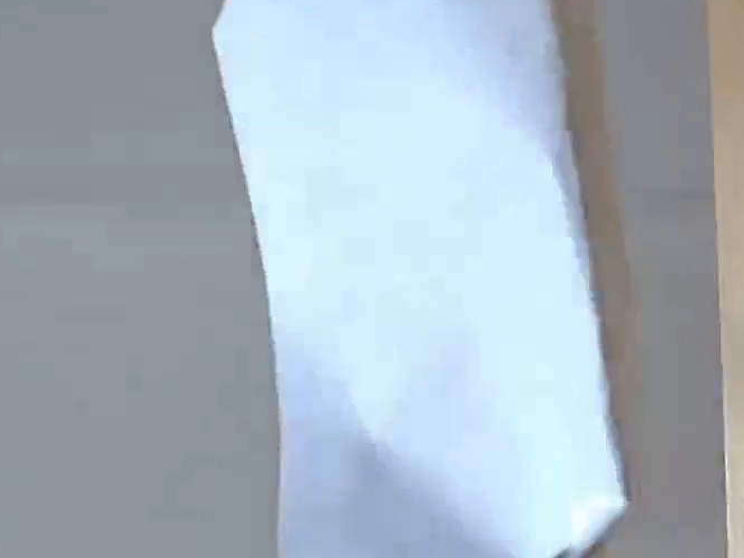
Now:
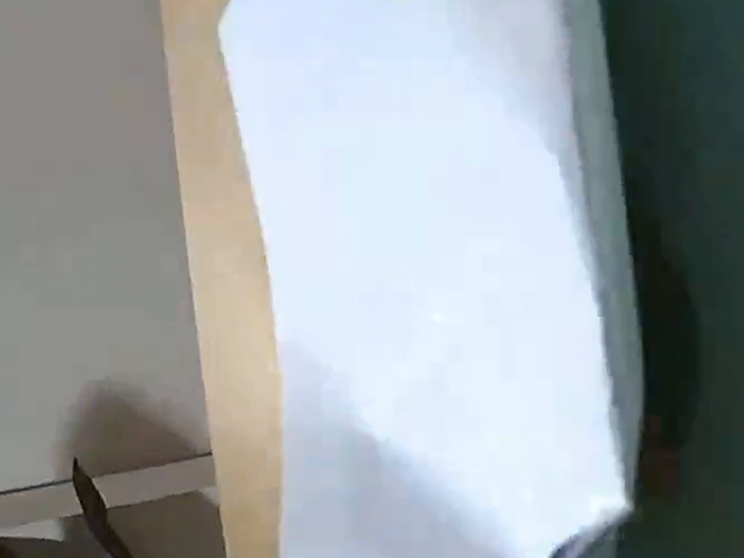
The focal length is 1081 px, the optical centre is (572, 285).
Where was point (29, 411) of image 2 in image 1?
out of view
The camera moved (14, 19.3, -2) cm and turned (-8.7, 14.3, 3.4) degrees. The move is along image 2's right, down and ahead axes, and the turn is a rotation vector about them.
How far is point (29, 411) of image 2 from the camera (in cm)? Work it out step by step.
Match in image 1: out of view, so can't triangulate
Depth by eye ≈ 145.3 cm
